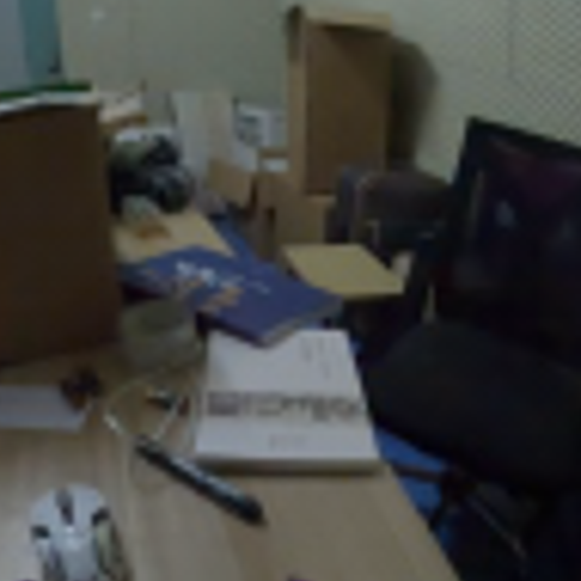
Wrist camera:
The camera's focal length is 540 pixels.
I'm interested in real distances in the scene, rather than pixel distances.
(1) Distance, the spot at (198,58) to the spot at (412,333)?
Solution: 3.04 m
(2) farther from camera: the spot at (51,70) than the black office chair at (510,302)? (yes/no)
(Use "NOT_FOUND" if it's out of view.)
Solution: yes
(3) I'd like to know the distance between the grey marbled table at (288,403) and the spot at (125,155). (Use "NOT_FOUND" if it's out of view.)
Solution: NOT_FOUND
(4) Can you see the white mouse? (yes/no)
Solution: yes
